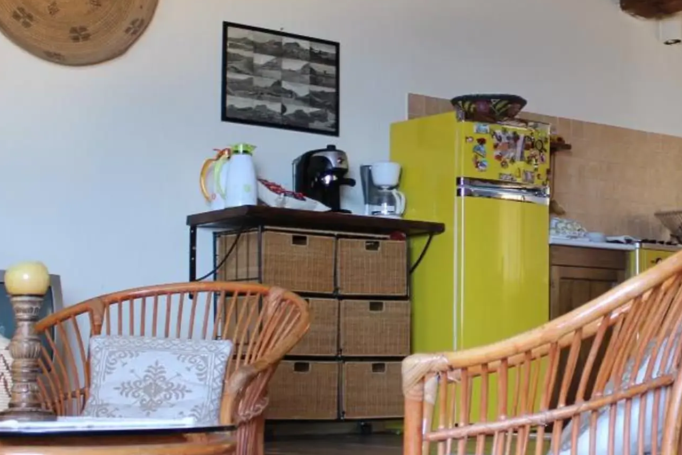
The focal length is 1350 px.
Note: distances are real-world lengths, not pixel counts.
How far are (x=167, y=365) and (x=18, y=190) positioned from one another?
2.17m

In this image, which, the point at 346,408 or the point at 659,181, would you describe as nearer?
the point at 346,408

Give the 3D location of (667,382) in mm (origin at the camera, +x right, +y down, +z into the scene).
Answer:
(572, 272, 2322)

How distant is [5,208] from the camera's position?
17.9 ft

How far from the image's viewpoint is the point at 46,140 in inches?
219

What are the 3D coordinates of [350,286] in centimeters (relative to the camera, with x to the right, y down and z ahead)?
(4, 25, 585)

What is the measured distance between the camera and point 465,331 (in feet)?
19.8

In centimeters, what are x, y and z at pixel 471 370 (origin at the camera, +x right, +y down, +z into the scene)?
(22, 24, 229)

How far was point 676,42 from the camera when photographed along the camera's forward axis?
318 inches

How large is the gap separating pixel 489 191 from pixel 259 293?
2.44 m

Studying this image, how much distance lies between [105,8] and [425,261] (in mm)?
1804

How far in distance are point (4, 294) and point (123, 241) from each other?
0.75m

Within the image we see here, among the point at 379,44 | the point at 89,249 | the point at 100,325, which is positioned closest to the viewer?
the point at 100,325

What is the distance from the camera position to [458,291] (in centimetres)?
605

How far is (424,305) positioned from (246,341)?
221cm

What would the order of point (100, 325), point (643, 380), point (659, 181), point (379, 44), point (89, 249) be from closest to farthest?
point (643, 380)
point (100, 325)
point (89, 249)
point (379, 44)
point (659, 181)

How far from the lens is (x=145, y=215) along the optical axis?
5.82m

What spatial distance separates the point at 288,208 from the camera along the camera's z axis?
5.74m

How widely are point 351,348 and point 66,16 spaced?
5.94ft

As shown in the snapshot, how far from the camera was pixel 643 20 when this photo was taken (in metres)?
7.96

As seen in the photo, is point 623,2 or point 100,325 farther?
point 623,2

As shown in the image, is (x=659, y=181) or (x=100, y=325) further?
(x=659, y=181)

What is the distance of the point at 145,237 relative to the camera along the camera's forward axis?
5.80 m
